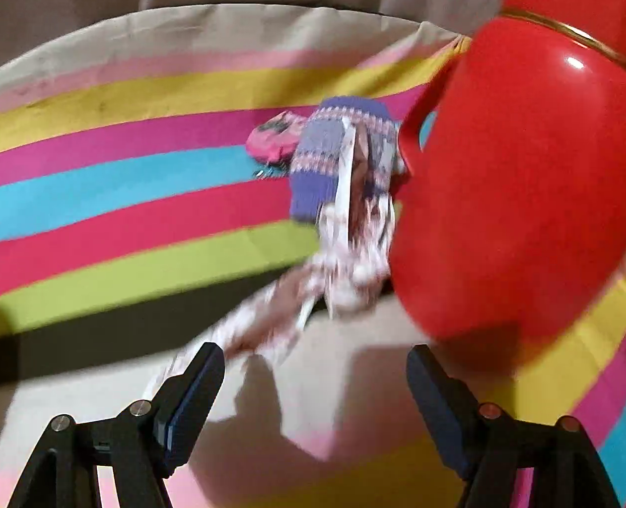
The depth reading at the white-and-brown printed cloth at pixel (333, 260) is 16.0 centimeters.
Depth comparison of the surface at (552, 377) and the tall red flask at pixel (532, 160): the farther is the surface at (552, 377).
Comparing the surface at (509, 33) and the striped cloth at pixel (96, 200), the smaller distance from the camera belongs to the surface at (509, 33).
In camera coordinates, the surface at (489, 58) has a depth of 8.6 centimeters.
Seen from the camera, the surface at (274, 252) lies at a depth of 20.3 centimeters.
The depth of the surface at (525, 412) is 12.6 centimeters.
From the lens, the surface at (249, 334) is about 14.9 centimeters away.
